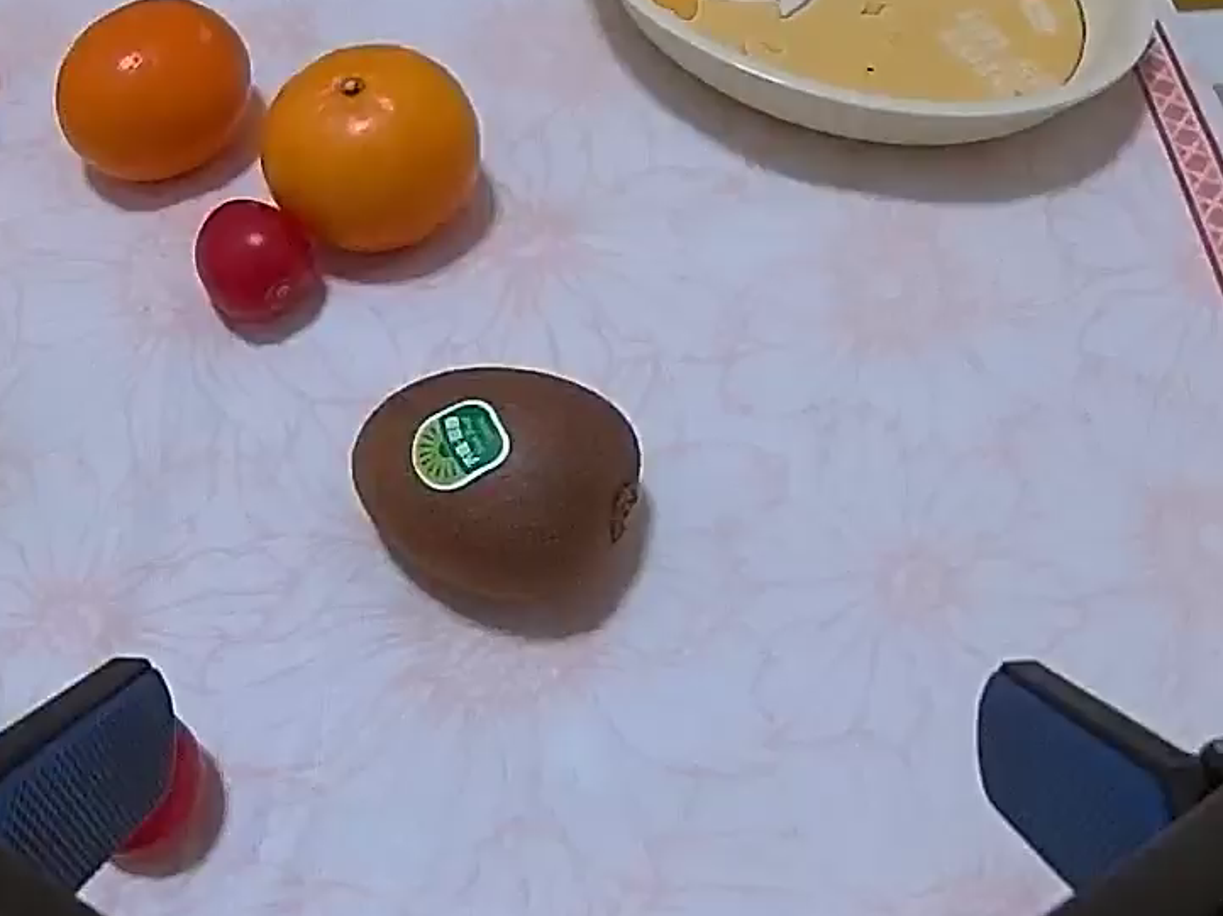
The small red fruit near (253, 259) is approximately 2.9 cm in width.
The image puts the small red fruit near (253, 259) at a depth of 31.7 cm.
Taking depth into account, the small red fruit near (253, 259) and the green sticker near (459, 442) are 8.9 cm apart.
